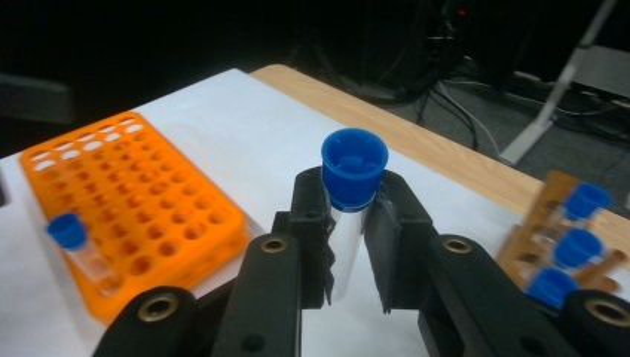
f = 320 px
1. What does the blue cap at x=355, y=153 measure across?
approx. 0.013 m
2. How far does the blue cap at x=355, y=153 extend at its longest?
approx. 0.020 m
3. Judging from the image, how far is the blue cap at x=355, y=153 from the orange plastic rack at x=110, y=174?
approx. 0.313 m
